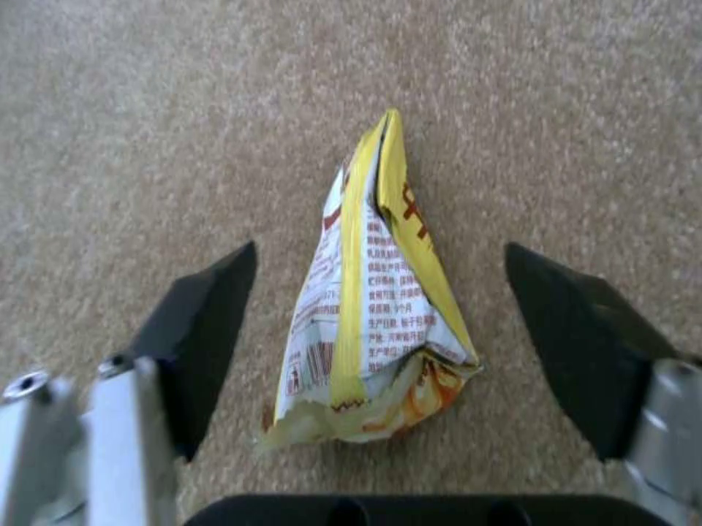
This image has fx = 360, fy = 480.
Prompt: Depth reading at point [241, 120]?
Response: about 19.0 centimeters

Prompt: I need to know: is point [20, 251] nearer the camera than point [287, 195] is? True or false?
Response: false

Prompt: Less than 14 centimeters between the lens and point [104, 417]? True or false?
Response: true

